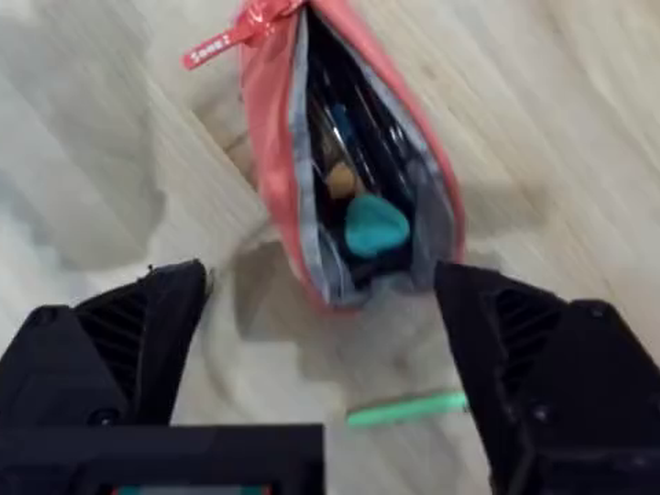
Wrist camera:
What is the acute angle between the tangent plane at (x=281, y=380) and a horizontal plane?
around 0°
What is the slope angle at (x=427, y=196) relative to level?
around 84°
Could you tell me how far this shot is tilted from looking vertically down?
around 6°
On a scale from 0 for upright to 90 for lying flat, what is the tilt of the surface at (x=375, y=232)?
around 76°
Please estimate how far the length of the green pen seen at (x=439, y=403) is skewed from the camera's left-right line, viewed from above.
around 13°
